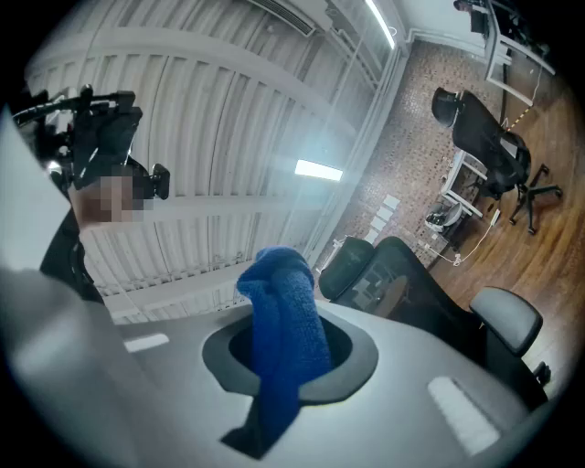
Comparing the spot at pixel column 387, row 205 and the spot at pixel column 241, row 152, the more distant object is the spot at pixel column 387, row 205.
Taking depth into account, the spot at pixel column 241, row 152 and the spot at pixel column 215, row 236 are 1.4 m apart.
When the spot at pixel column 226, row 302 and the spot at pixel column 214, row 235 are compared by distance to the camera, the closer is the spot at pixel column 214, row 235.
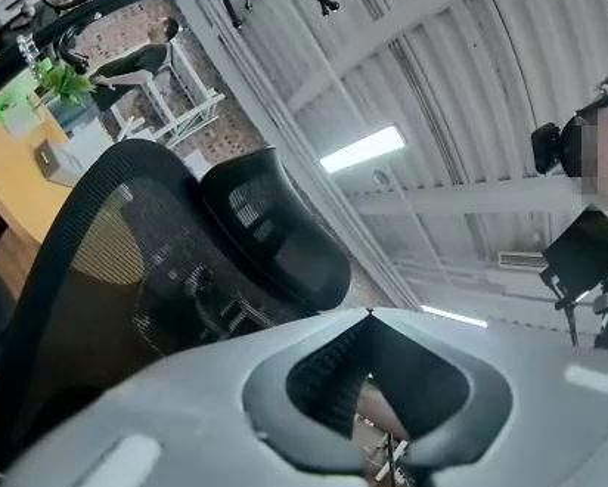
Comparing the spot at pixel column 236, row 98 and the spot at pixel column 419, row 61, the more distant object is the spot at pixel column 236, row 98.
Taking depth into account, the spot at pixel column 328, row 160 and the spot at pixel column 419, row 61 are 1.3 m apart.
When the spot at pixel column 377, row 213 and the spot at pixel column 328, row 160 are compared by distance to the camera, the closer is the spot at pixel column 328, row 160.
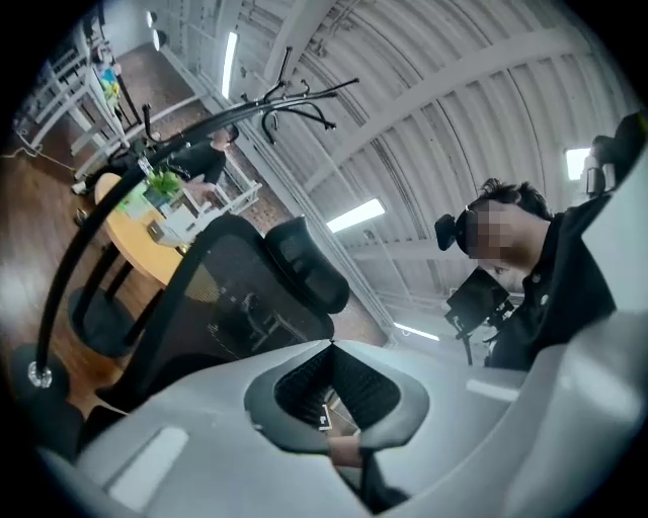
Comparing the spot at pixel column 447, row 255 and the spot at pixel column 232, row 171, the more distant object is the spot at pixel column 232, row 171.
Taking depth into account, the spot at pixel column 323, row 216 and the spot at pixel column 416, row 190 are 2.0 m apart.
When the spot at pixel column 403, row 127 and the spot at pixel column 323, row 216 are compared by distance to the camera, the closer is the spot at pixel column 403, row 127.
